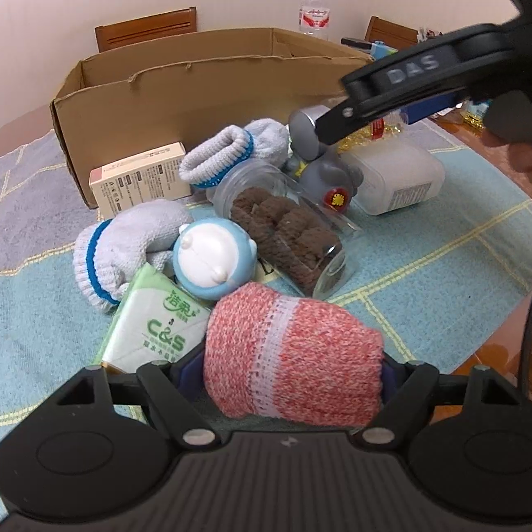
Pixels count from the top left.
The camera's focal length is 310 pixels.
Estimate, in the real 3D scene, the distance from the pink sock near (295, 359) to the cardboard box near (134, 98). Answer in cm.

20.1 centimetres.

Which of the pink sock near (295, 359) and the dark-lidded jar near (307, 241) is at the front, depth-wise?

The pink sock.

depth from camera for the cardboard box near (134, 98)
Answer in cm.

16.9 centimetres.

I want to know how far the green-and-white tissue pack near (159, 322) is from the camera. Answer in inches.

5.1 inches.

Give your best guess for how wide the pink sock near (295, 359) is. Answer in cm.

7.1 centimetres.

